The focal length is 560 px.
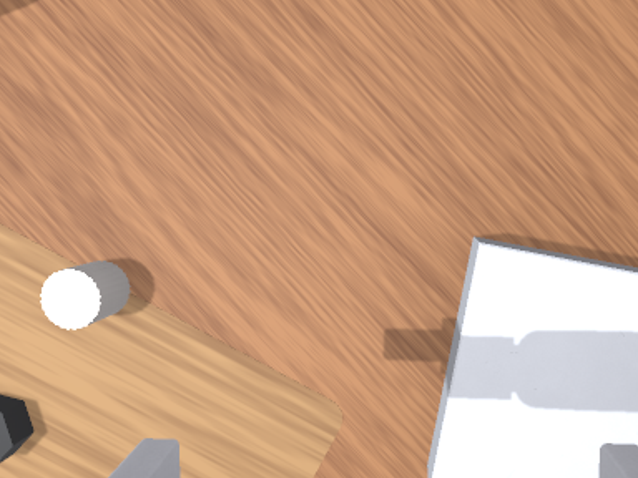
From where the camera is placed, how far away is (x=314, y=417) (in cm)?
24.7

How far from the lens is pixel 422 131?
0.23m

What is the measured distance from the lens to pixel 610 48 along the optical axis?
0.21m

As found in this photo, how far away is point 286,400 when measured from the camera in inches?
9.76

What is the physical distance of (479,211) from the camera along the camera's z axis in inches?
8.86

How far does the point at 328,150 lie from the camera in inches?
9.20

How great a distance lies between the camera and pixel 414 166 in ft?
0.75
